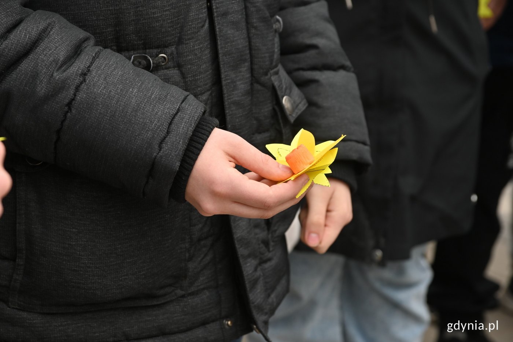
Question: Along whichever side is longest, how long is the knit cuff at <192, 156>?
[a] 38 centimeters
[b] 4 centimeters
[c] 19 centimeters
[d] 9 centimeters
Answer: [d] 9 centimeters

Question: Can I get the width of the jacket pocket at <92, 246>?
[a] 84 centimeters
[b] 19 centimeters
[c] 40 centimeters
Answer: [b] 19 centimeters

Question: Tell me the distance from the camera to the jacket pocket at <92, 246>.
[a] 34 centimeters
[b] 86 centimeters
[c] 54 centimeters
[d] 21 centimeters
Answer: [b] 86 centimeters

